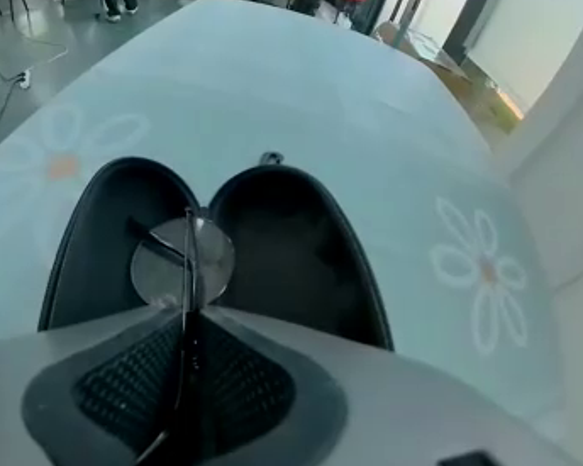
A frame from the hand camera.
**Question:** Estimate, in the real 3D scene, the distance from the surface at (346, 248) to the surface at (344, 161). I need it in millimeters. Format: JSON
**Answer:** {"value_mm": 133}

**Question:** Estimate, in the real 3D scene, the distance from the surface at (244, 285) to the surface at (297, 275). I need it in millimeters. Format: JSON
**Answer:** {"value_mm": 29}

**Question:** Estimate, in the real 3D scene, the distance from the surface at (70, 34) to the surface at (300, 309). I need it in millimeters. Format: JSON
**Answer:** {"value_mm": 2814}

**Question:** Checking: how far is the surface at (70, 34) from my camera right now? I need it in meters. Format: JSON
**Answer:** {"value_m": 1.243}

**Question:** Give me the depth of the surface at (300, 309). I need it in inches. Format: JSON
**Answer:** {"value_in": 5.5}

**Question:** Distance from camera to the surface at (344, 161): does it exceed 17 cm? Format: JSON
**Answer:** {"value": true}

